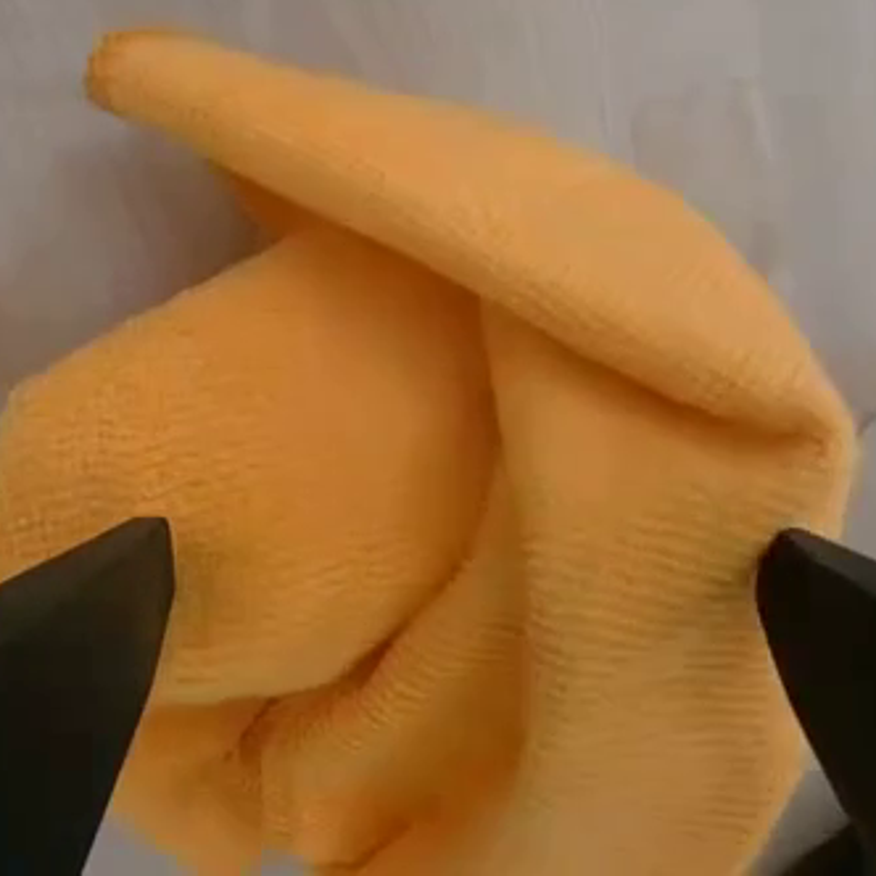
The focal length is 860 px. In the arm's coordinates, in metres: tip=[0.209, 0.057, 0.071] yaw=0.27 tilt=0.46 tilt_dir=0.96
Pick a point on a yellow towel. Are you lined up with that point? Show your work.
Yellow towel: at (473, 426)
Going straight down, the gripper lands at: (440, 534)
Gap right in the picture: about 0.006 m
Gap up in the picture: about 0.014 m
Picture right, in the arm's axes = (cos(yaw), sin(yaw)) = (cos(0.27), sin(0.27)) = (0.964, 0.267)
Picture up, in the arm's axes = (-sin(yaw), cos(yaw)) = (-0.267, 0.964)
Move = gap right * picture right + gap up * picture up = 0.006 * (0.964, 0.267) + 0.014 * (-0.267, 0.964) = (0.002, 0.015) m
Target = tip + move = (0.209, 0.057) + (0.002, 0.015) = (0.211, 0.072) m
Length of the move = sqrt(0.002^2 + 0.015^2) = 0.015 m
Lined up (within 0.02 m)? 0.015 < 0.02, so yes
